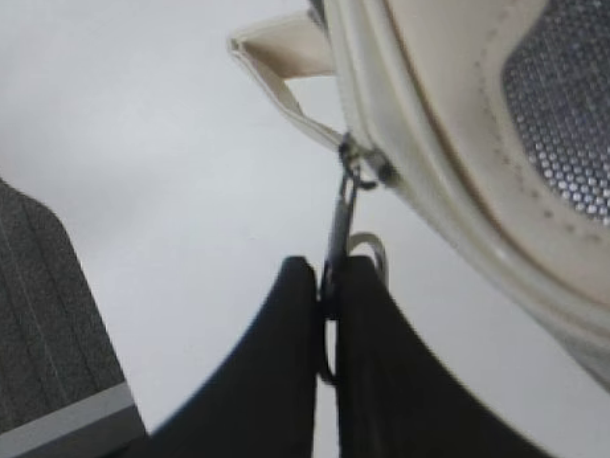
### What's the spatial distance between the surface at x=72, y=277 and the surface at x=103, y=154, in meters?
Around 0.938 m.

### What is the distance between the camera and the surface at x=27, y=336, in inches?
It's 46.7 in away.

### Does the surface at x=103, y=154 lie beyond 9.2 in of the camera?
yep

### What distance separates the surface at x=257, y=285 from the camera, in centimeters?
It's 25.3 cm away.

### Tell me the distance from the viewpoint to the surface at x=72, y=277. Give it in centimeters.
Roughly 117.7 cm from the viewpoint.

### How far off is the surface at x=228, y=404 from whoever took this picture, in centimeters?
Maybe 7.6 cm.

